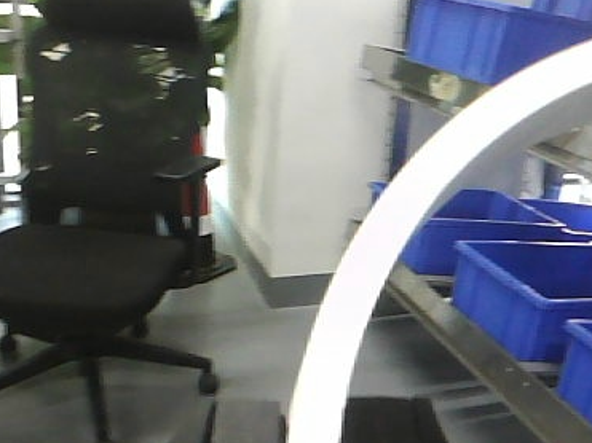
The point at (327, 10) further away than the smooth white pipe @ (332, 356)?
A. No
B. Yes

B

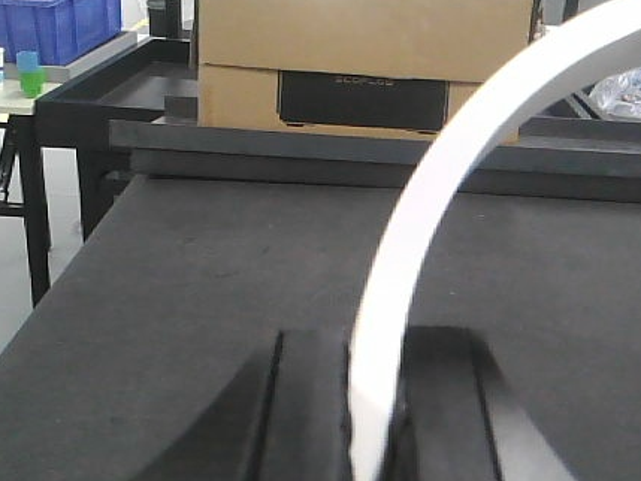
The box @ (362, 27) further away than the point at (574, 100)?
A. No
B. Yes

A

